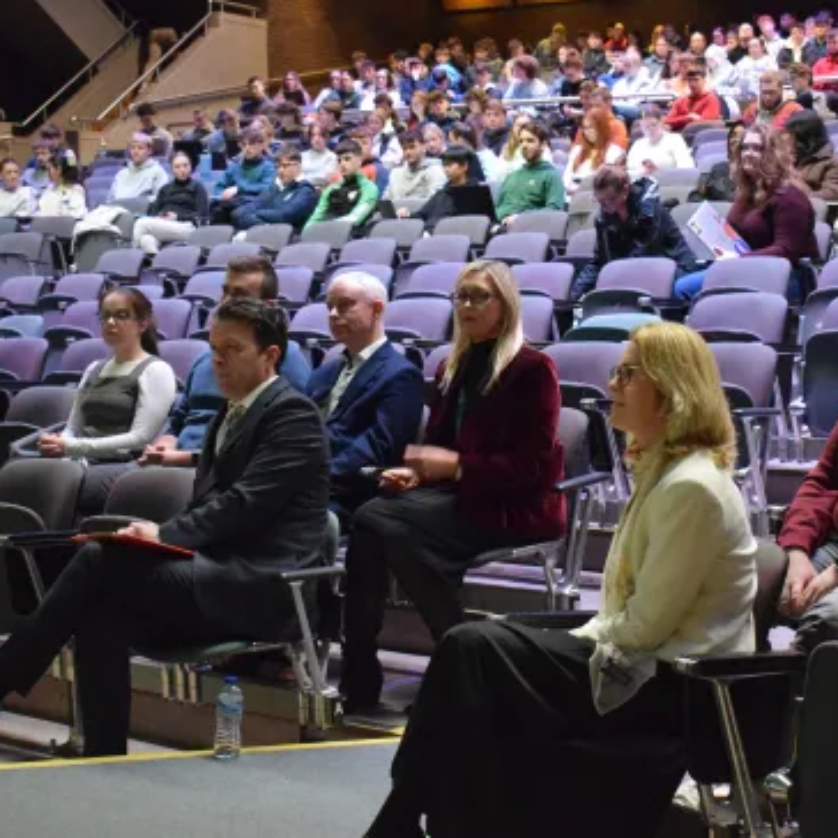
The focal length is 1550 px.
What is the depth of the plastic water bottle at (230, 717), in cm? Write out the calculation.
Endpoints: (230, 676), (227, 759)
Real size ≈ 18.5 cm
Apparent size = √((230 − 227)² + (759 − 676)²) = 83 px
Distance = focal length × real size ÷ apparent size = 1550 × 18.5 ÷ 83 = 345.5 cm
